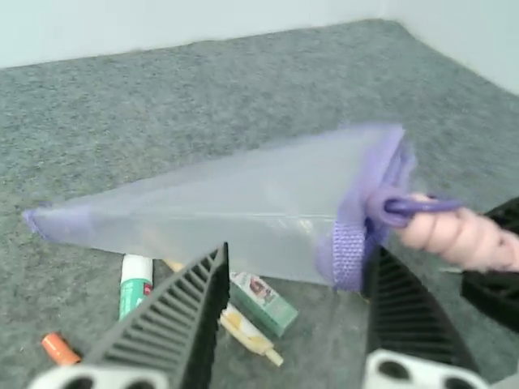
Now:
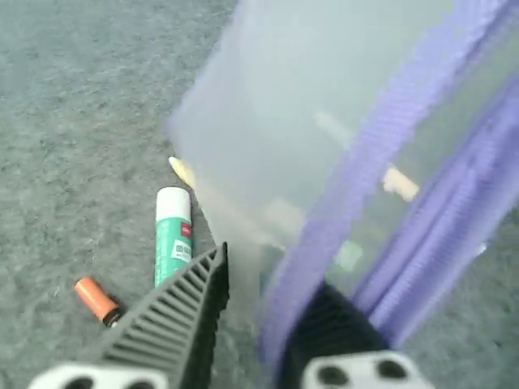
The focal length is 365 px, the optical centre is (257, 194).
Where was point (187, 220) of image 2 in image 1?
[149, 281]
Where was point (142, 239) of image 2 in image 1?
[106, 298]
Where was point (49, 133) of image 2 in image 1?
[25, 199]
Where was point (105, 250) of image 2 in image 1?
[71, 308]
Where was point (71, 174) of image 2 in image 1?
[43, 237]
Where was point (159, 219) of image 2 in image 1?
[124, 279]
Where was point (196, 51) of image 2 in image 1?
[165, 132]
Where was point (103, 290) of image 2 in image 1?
[68, 345]
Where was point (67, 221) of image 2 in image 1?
[37, 281]
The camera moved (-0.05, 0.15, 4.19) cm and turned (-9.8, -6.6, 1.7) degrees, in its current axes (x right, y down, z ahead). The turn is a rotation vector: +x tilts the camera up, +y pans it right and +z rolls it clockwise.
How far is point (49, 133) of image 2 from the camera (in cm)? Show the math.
Match in image 1: (25, 199)
Lens distortion: small
With the camera's turn undone = (25, 199) rotated by (9.8, 6.6, -1.7) degrees = (78, 144)
Shift in x = 78 - 49 = 29 px
Pixels from centre = 78 - 257 = -179 px
Depth = (focal length · move right - pixels from centre · move ahead) / shift = (365 · (-0.05) - (-179) · 4.19) / 29 = (-18.25 - (-750.01)) / 29 = 731.76 / 29 = 25.2 cm
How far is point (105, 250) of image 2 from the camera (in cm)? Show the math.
Match in image 1: (71, 308)
Lens distortion: small
With the camera's turn undone = (71, 308) rotated by (9.8, 6.6, -1.7) degrees = (129, 243)
Shift in x = 129 - 105 = 24 px
Pixels from centre = 129 - 257 = -128 px
Depth = (focal length · move right - pixels from centre · move ahead) / shift = (365 · (-0.05) - (-128) · 4.19) / 24 = (-18.25 - (-536.32)) / 24 = 518.07 / 24 = 21.6 cm
